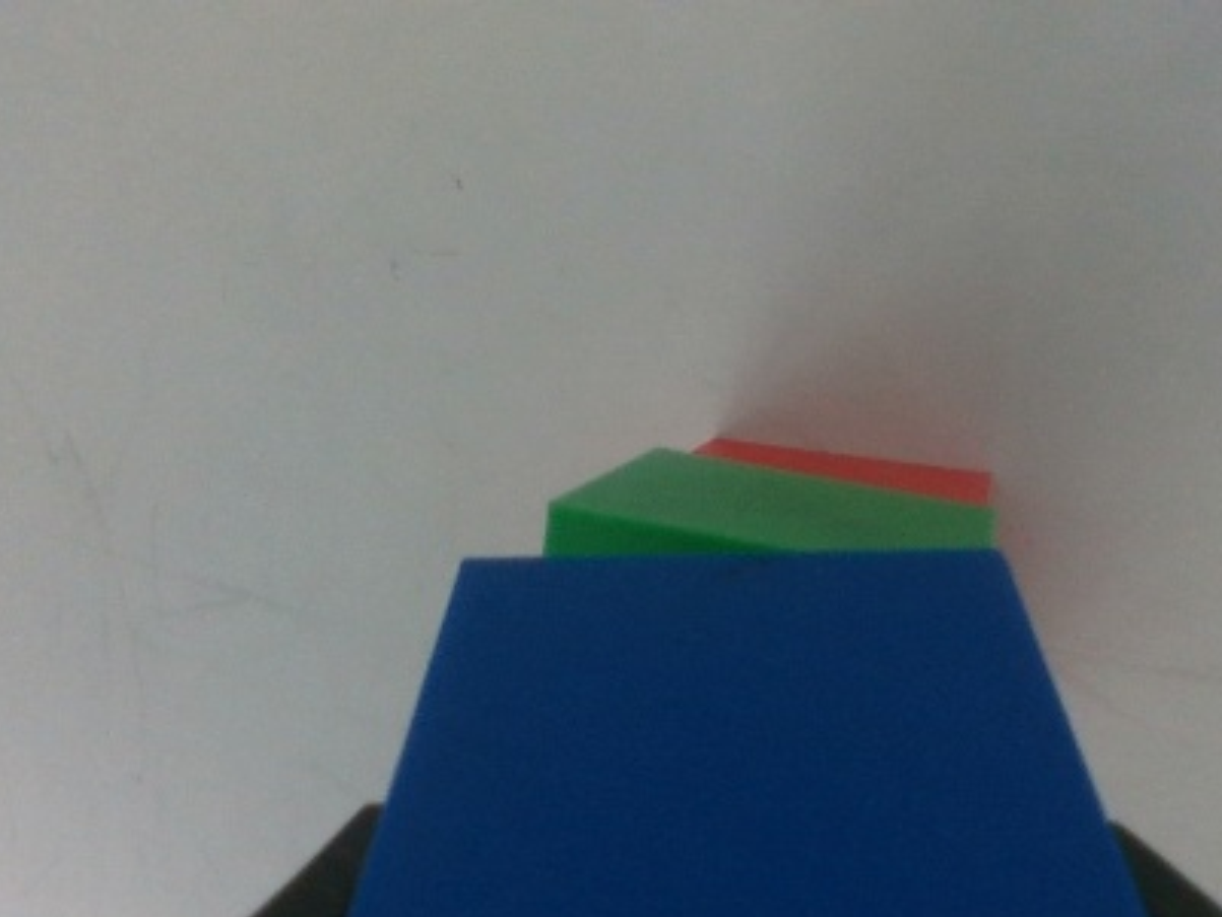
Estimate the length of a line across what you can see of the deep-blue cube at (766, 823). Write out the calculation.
True span ≈ 5.2 cm
Edge pixels: (378, 826), (1103, 821)
Apparent span = sqrt((1103 - 378)^2 + (826 - 821)^2) = 725 px
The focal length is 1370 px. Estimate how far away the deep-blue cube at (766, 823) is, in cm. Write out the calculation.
Distance from the camera = focal length * true span / apparent span = 1370 * 5.2 / 725 = 9.8 cm
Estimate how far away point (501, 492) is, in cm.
25.8
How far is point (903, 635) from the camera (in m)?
0.12
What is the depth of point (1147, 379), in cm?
23.0
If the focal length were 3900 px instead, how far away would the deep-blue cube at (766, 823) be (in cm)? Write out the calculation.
Distance from the camera = focal length * true span / apparent span = 3900 * 5.2 / 725 = 28.0 cm
